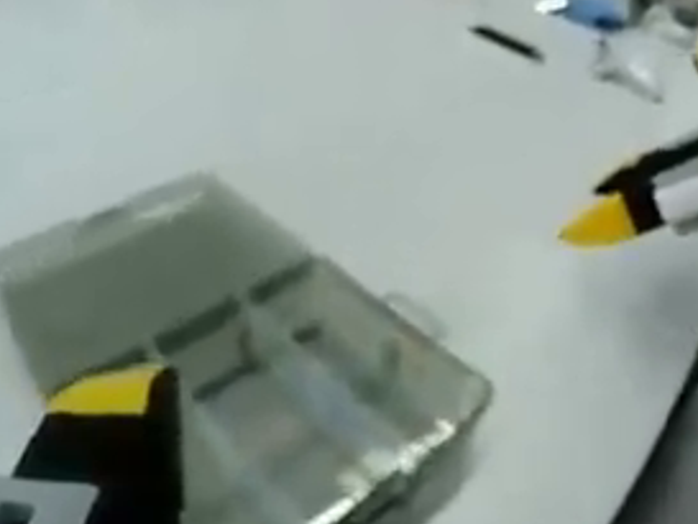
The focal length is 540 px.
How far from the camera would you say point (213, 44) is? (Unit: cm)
58.6
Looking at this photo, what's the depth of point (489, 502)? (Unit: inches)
9.3
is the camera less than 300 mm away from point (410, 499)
yes
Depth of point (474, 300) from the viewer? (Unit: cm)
33.7
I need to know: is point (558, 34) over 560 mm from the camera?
yes
